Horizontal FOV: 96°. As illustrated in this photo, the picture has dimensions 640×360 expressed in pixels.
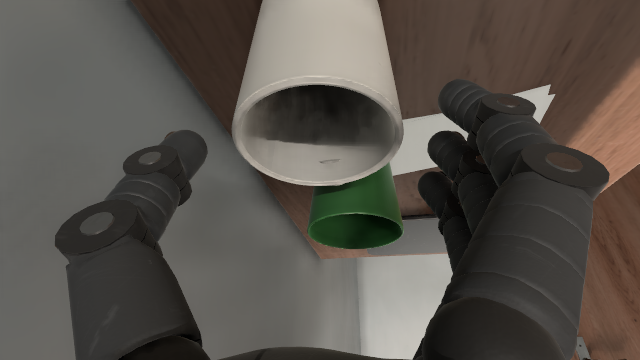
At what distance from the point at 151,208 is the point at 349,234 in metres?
0.188

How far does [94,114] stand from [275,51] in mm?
104

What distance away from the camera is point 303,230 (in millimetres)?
505

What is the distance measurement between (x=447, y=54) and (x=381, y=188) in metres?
0.104

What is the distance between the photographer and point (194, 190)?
22.6cm

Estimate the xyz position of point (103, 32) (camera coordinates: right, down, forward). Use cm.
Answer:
(-11.8, -8.0, 15.9)

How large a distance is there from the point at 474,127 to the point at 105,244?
0.390 ft

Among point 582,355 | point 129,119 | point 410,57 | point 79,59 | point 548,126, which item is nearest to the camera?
point 79,59

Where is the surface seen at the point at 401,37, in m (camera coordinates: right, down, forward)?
(0.054, -0.094, 0.193)

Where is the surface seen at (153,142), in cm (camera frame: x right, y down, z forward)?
(-10.7, -2.4, 18.8)

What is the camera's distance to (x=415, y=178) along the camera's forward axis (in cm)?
34.9

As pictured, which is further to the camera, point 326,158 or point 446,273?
point 446,273

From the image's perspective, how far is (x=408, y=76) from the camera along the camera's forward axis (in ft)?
0.722

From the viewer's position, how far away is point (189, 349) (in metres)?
0.062

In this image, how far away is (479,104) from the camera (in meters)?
0.098

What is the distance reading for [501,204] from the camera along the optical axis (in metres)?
0.062

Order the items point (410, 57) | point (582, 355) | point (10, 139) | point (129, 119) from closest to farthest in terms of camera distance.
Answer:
point (10, 139) < point (129, 119) < point (410, 57) < point (582, 355)

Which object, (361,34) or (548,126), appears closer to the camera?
(361,34)

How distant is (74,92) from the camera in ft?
0.459

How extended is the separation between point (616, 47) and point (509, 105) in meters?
0.188

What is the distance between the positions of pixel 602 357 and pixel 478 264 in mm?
1761

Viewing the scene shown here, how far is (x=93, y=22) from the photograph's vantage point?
153mm

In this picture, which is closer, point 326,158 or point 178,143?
point 178,143
